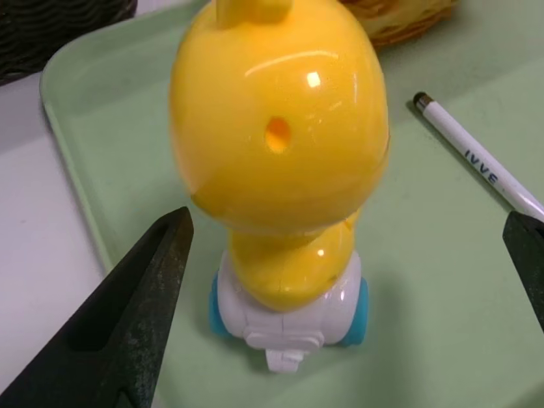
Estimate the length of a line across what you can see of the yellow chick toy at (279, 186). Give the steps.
Physical size ≈ 3.8 cm
Endpoints: (187, 186), (375, 186)
Apparent size = 375 − 187 = 188 px
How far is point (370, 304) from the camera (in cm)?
17.0
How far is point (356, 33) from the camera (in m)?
0.075
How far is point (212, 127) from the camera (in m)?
0.073
